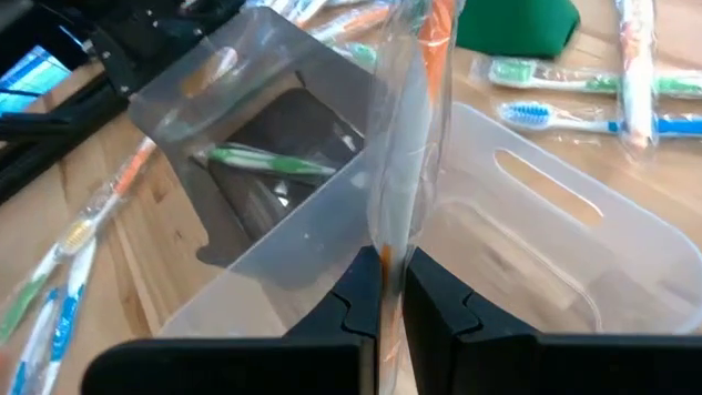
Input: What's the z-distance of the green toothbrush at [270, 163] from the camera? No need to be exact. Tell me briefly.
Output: About 0.29 meters.
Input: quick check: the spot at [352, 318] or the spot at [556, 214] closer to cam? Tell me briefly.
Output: That would be the spot at [352, 318].
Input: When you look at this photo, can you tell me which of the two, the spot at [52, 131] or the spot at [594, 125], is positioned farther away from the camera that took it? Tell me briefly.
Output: The spot at [52, 131].
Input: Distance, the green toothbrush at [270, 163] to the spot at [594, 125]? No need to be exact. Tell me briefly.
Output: It comes to 0.23 meters.
